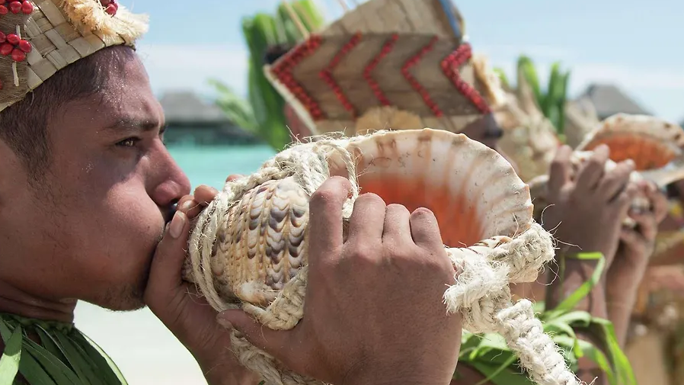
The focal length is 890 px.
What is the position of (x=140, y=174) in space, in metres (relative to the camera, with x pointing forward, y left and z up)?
(1.36, 0.28, 0.02)

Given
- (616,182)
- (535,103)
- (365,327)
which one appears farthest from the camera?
(535,103)

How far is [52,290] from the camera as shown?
1394 millimetres

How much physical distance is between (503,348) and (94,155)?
0.85 metres

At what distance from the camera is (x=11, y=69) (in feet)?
4.29

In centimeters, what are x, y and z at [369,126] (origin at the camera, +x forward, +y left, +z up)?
(234, -7, 17)

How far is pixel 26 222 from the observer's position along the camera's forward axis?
1.33 meters

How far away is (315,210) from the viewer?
1.16m

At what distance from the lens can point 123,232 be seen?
1.33m

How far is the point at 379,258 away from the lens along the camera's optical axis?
3.60 ft

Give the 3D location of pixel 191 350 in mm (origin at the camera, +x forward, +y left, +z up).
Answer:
(1424, 229, -246)

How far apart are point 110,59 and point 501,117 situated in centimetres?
136

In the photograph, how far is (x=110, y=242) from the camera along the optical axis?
4.35 feet

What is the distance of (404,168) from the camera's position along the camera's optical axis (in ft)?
4.41

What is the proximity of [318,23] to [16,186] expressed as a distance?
97.5 inches

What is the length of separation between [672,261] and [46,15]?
207 inches

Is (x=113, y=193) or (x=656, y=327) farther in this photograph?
(x=656, y=327)

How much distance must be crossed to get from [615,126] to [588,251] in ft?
1.97

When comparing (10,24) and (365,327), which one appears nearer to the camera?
(365,327)

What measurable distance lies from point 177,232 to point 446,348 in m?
0.45

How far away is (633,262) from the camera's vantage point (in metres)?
2.16

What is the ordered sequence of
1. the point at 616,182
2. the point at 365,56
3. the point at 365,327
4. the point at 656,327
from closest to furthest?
the point at 365,327 < the point at 616,182 < the point at 365,56 < the point at 656,327

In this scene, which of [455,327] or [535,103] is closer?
[455,327]
